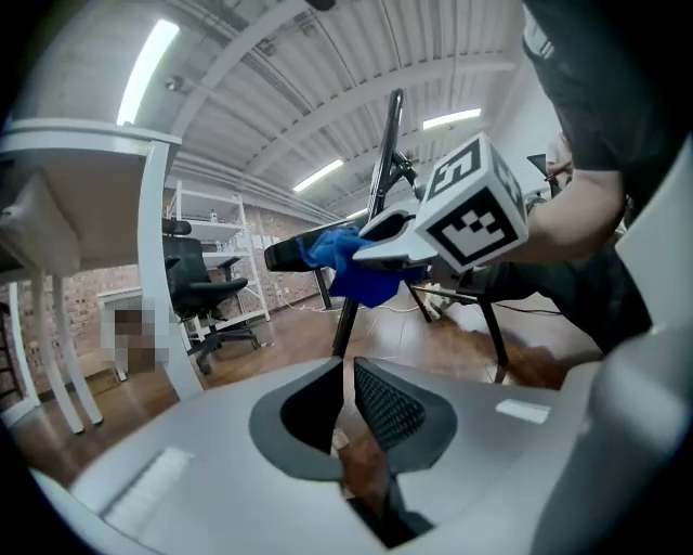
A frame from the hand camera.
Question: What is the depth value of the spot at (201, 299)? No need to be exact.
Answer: approx. 33 in

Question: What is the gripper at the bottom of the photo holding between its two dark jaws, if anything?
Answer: It isn't holding anything; there is a gap between its jaws.

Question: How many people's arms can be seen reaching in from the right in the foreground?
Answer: One

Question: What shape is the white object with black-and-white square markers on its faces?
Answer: A cube

